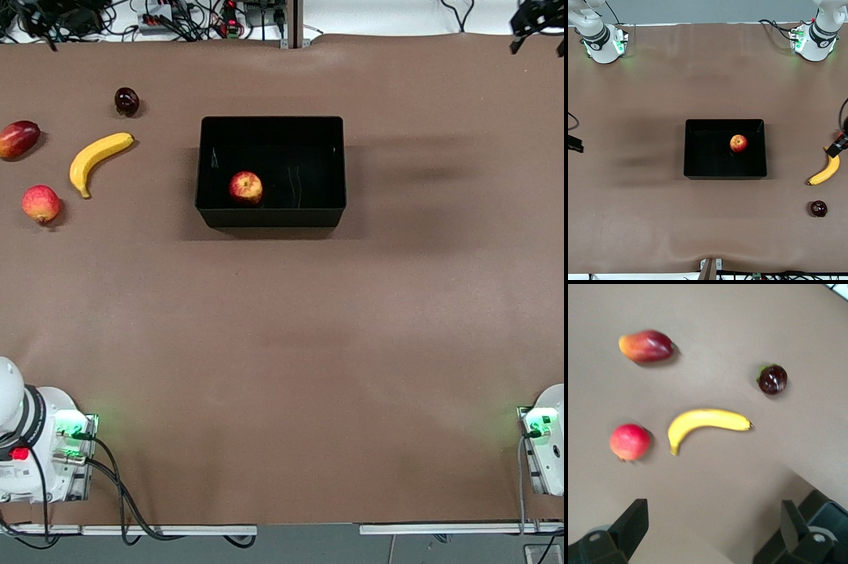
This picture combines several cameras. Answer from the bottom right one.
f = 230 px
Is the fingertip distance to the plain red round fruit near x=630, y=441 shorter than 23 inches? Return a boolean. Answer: true
